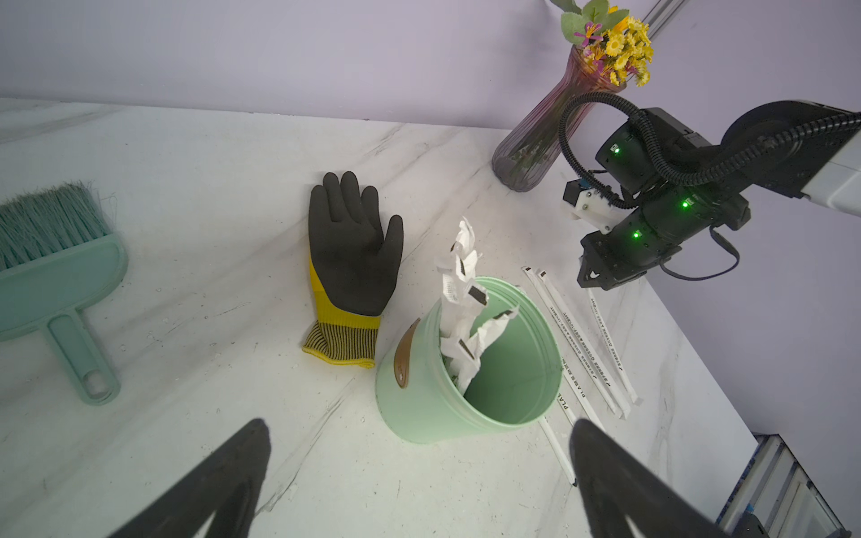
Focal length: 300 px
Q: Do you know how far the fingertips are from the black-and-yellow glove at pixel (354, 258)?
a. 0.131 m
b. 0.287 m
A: b. 0.287 m
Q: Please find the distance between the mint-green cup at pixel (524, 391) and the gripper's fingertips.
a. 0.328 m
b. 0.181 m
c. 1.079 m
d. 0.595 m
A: b. 0.181 m
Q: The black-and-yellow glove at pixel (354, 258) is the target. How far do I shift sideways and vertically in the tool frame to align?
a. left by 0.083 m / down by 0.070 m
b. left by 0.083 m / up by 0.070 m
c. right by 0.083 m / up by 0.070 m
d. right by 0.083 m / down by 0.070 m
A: a. left by 0.083 m / down by 0.070 m
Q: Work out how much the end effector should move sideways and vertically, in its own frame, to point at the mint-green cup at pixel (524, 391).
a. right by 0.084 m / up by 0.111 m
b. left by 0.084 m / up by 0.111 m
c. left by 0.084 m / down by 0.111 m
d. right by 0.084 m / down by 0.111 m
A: d. right by 0.084 m / down by 0.111 m
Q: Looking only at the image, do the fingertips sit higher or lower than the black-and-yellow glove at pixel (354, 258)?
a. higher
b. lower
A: b. lower
